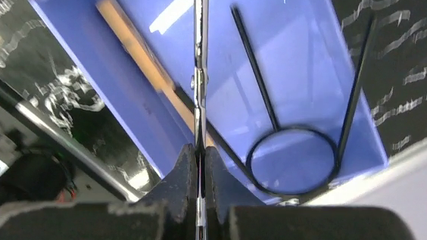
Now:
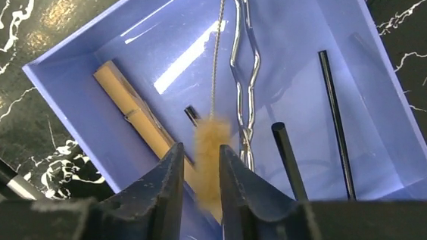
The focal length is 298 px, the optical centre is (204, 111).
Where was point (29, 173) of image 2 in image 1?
[34, 98]
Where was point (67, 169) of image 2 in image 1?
[69, 99]
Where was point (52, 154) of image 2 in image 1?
[53, 80]
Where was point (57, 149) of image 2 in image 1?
[57, 77]
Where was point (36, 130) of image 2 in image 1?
[39, 61]
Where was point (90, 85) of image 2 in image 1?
[86, 22]
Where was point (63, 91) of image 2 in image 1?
[64, 26]
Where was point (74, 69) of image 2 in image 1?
[71, 7]
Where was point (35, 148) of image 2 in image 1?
[39, 77]
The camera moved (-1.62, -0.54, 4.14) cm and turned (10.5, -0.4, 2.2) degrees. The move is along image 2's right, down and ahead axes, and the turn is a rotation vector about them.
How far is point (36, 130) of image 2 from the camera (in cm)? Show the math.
Same point in image 1: (39, 61)
Lens distortion: small
Without the rotation = (39, 61) rotated by (-10.5, 0.4, -2.2) degrees = (43, 122)
Parallax in y = 122 - 130 = -8 px, too small to triangulate
Estimated depth ~ 25.6 cm
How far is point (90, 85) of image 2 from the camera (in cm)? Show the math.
Same point in image 1: (86, 22)
Lens distortion: small
Without the rotation = (86, 22) rotated by (-10.5, 0.4, -2.2) degrees = (90, 83)
Parallax in y = 83 - 85 = -2 px, too small to triangulate
Estimated depth ~ 19.9 cm
